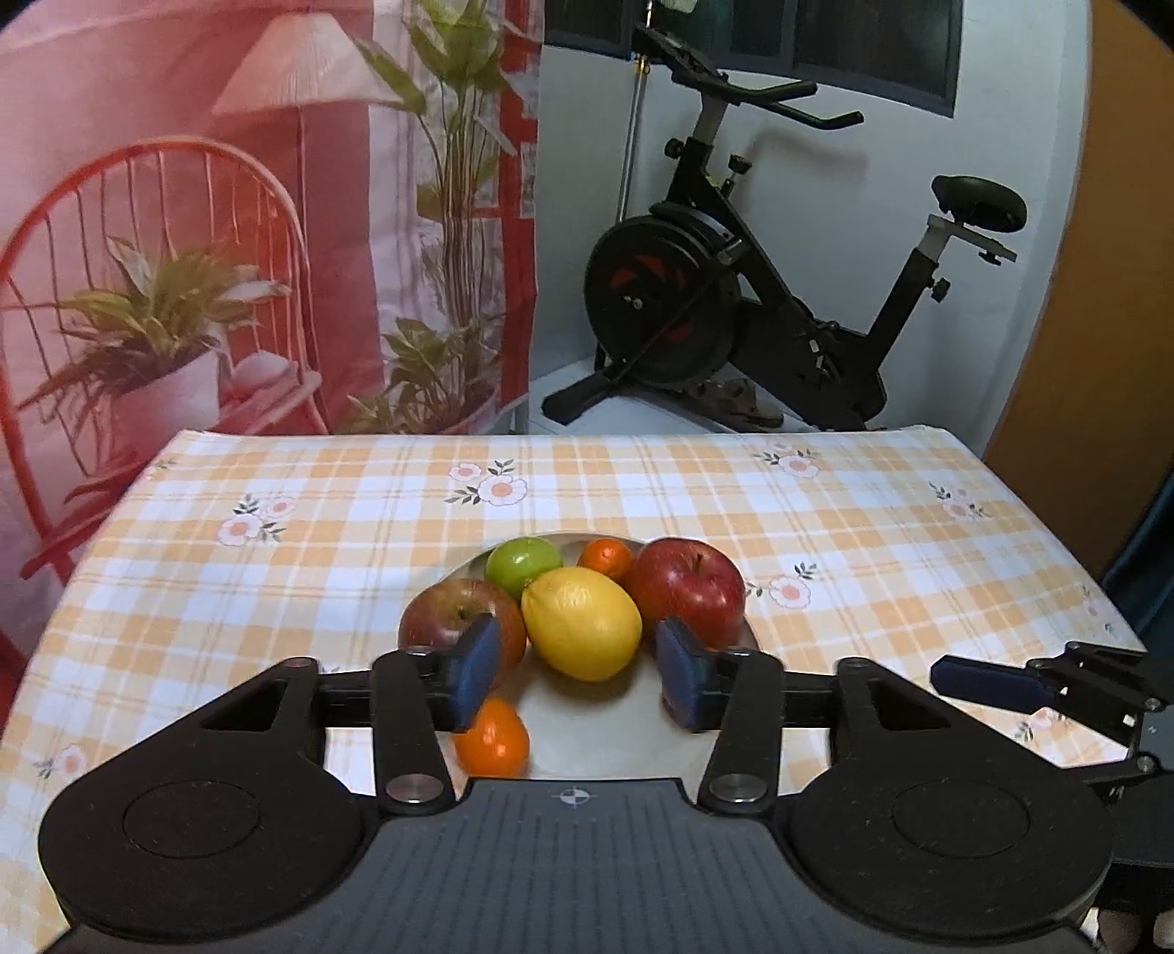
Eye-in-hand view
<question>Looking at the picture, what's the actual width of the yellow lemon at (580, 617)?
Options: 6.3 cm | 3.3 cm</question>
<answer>6.3 cm</answer>
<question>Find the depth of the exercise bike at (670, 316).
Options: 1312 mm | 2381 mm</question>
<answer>1312 mm</answer>
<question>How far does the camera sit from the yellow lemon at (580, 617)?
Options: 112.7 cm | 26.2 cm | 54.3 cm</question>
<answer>26.2 cm</answer>
